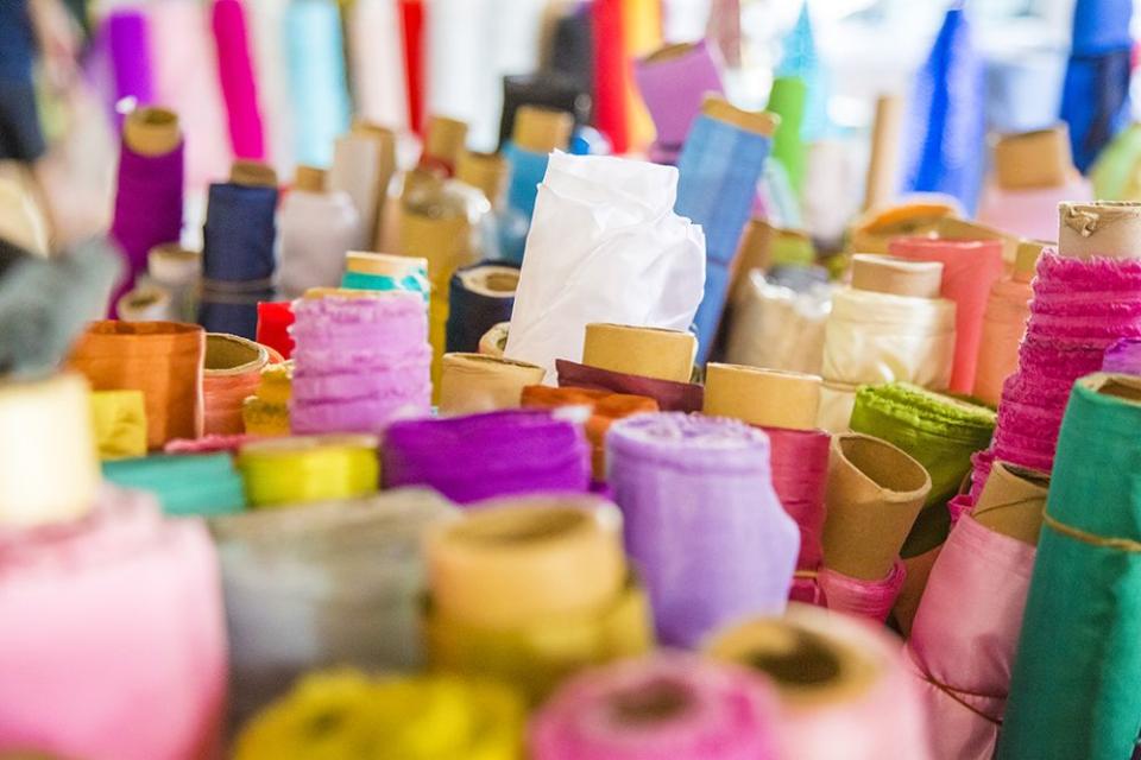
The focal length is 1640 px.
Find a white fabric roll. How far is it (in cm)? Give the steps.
Location: (603, 258)
Opposite edges: (524, 360), (672, 168)
Apparent size = sqrt((672 - 524)**2 + (360 - 168)**2) = 242 px
True size ~ 19.4 cm
Distance from the camera = focal length * true size / apparent size = 1640 * 19.4 / 242 = 131.5 cm
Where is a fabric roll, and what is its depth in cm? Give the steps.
Location: (322, 588)
Opposite edges: (232, 647), (453, 507)
Apparent size = sqrt((453 - 232)**2 + (647 - 507)**2) = 262 px
True size ~ 14.5 cm
Distance from the camera = focal length * true size / apparent size = 1640 * 14.5 / 262 = 90.8 cm
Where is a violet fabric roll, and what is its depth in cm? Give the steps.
Location: (701, 519)
Opposite edges: (663, 412), (737, 616)
Apparent size = sqrt((737 - 663)**2 + (616 - 412)**2) = 217 px
True size ~ 13.1 cm
Distance from the camera = focal length * true size / apparent size = 1640 * 13.1 / 217 = 99.0 cm
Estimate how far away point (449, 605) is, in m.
0.87
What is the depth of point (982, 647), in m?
1.22
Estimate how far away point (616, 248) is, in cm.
130.2
